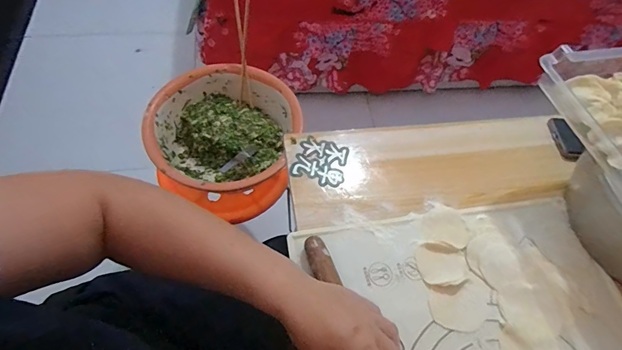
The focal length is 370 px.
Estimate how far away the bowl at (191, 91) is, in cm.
74.2
